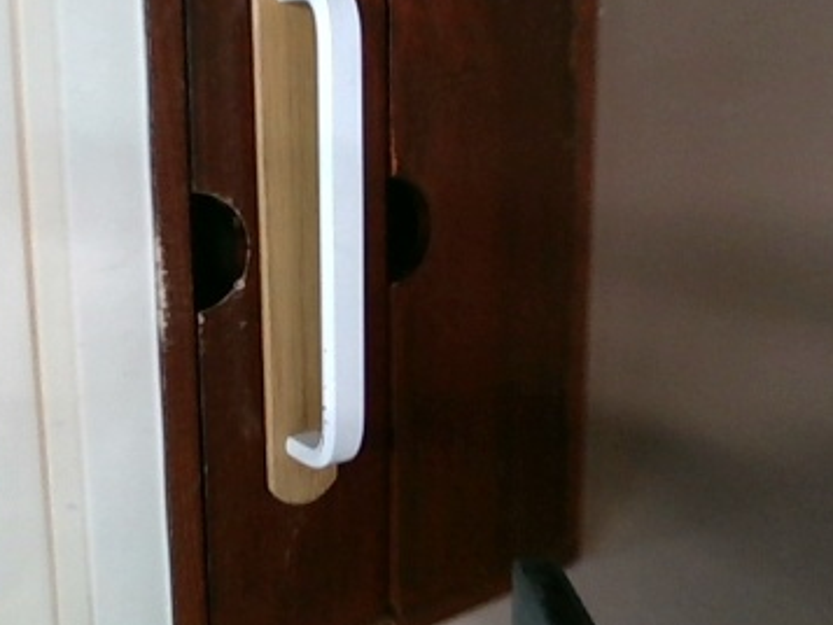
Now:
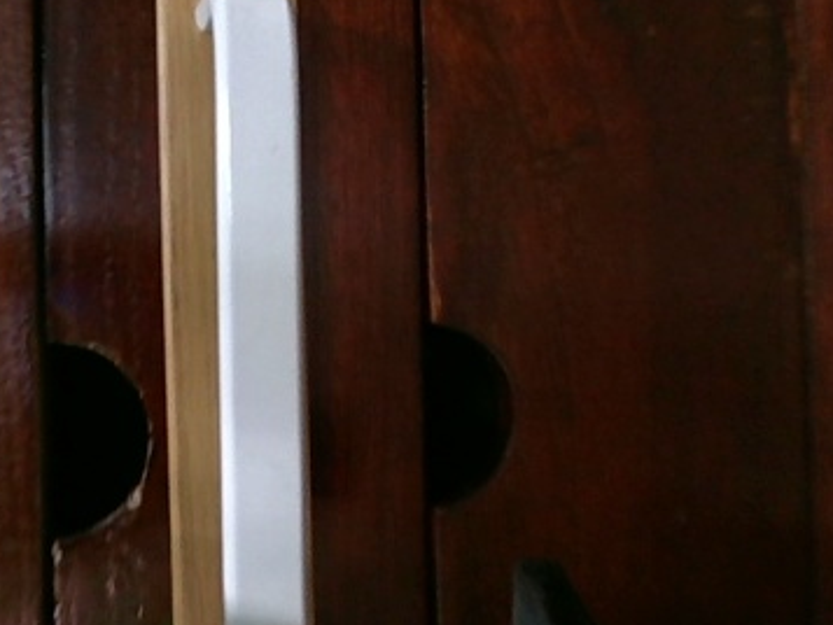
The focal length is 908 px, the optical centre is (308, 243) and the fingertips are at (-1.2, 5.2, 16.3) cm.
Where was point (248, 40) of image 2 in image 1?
[338, 18]
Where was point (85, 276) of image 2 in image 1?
[212, 152]
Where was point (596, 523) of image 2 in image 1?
[469, 289]
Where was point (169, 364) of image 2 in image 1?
[261, 205]
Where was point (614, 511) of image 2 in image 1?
[478, 282]
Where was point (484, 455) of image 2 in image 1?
[413, 251]
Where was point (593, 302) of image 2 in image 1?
[471, 162]
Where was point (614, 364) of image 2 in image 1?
[481, 199]
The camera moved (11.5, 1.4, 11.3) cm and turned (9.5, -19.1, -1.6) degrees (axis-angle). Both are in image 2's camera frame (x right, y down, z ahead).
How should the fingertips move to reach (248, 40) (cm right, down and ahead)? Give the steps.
Same point in image 1: (338, 18)
Lens distortion: small
With the camera's turn undone = (338, 18) rotated by (-9.5, 19.1, 1.6) degrees = (656, 169)
Shift in x = 656 - 248 = 408 px
Pixels from centre = 656 - 308 = 348 px
Depth = (focal length × move right - pixels from centre × move ahead) / shift = (908 × 11.5 - 348 × 11.3) / 408 = (10442 - 3932.4) / 408 = 6509.6 / 408 = 16.0 cm
Right of the camera = (x - centre x) × depth / focal length = (248 - 308) × 16.0 / 908 = -1.1 cm
Down from the camera = (y - centre y) × depth / focal length = (40 - 243) × 16.0 / 908 = -3.6 cm
From the fingertips = (right, down, depth) - fingertips = (-1.1, -3.6, 16.0) - (-1.2, 5.2, 16.3) = (0.1, -8.8, -0.3) cm
Between the fingers? no
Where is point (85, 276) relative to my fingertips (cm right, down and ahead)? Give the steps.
Same point in image 1: (212, 152)
Lens distortion: small
With the camera's turn undone = (212, 152) rotated by (-9.5, 19.1, 1.6) degrees = (520, 306)
Shift in x = 520 - 85 = 435 px
Pixels from centre = 520 - 308 = 212 px
Depth = (focal length × move right - pixels from centre × move ahead) / shift = (908 × 11.5 - 212 × 11.3) / 435 = (10442 - 2395.6) / 435 = 8046.4 / 435 = 18.5 cm
Right of the camera = (x - centre x) × depth / focal length = (85 - 308) × 18.5 / 908 = -4.5 cm
Down from the camera = (y - centre y) × depth / focal length = (276 - 243) × 18.5 / 908 = 0.7 cm
From the fingertips = (right, down, depth) - fingertips = (-4.5, 0.7, 18.5) - (-1.2, 5.2, 16.3) = (-3.3, -4.5, 2.2) cm
Between the fingers? no
